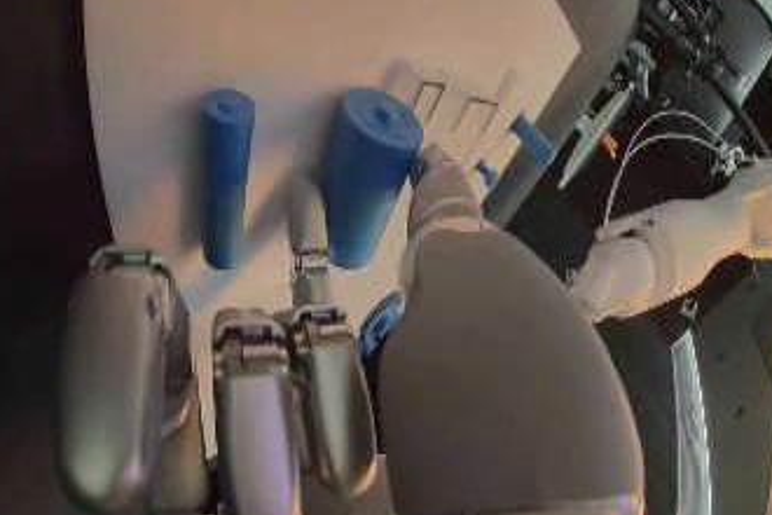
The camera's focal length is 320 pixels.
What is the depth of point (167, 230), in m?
0.093
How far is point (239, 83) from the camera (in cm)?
8.0
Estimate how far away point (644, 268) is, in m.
0.349
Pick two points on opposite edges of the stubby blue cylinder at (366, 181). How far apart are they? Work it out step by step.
Real size: about 3.0 cm
Edge pixels: (326, 163), (396, 195)
Size in pixels = sqrt((396 - 326)^2 + (195 - 163)^2) = 77 px
